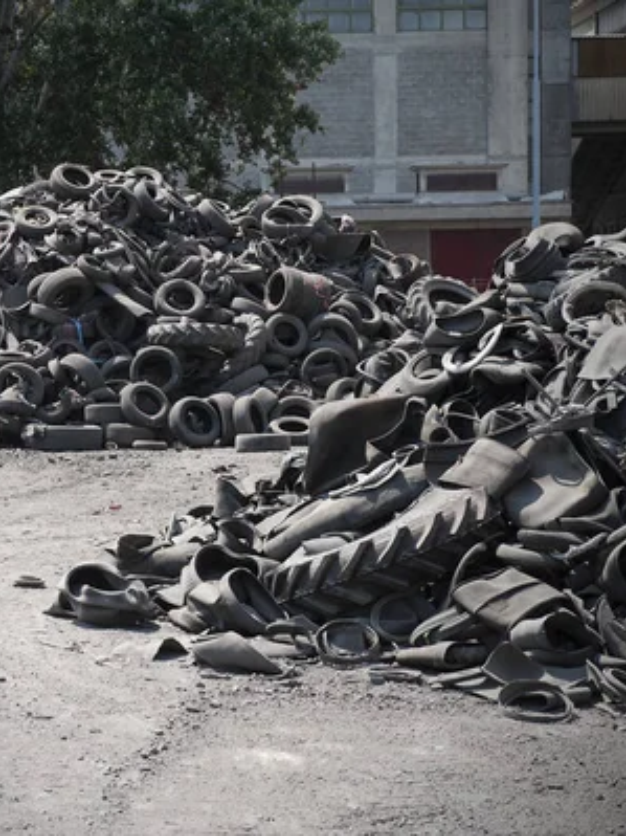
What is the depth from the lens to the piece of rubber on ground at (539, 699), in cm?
674.6
